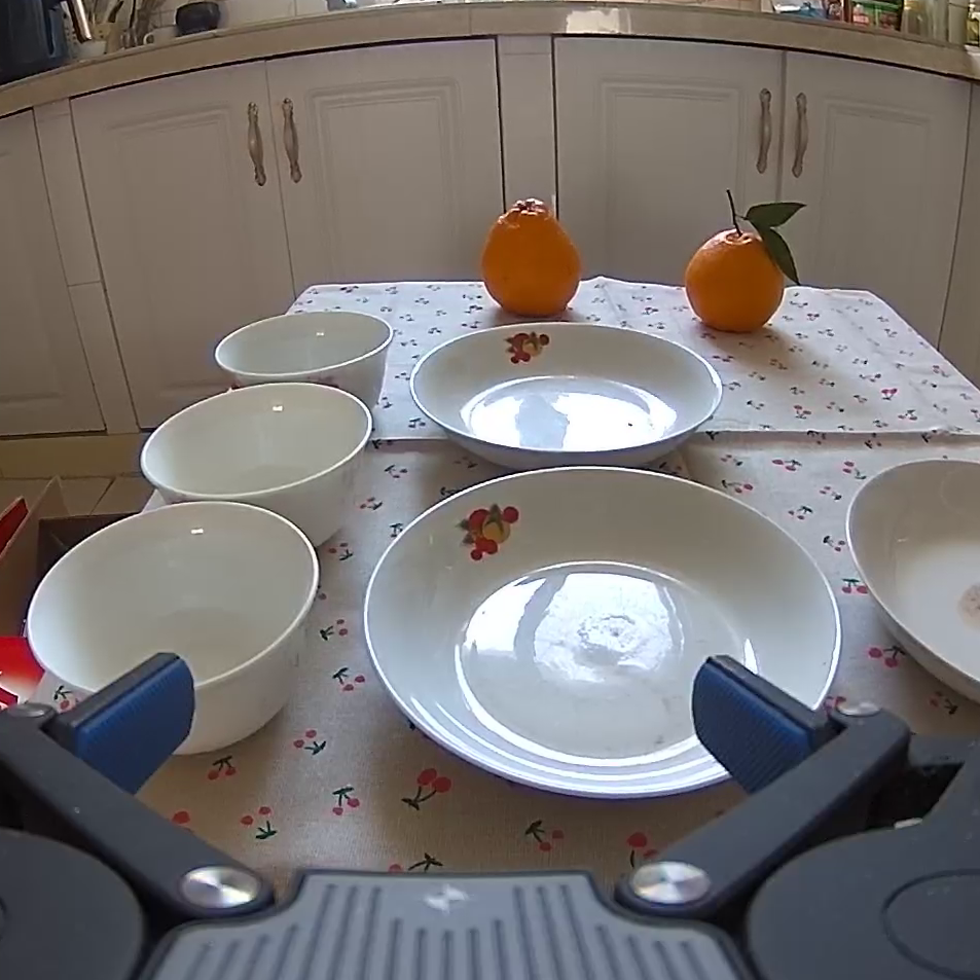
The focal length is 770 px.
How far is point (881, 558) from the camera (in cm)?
31.0
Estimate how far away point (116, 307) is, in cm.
133.9
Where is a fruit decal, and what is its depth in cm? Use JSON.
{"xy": [491, 524], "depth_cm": 34.7}
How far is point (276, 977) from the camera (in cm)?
4.8
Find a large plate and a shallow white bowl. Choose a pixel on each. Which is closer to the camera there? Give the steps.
Large plate: at (531, 395), depth ≈ 49.3 cm
Shallow white bowl: at (547, 654), depth ≈ 29.6 cm
Compare the depths: 29.6 < 49.3
Closer: shallow white bowl
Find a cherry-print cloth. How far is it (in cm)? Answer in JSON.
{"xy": [336, 785], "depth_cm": 25.2}
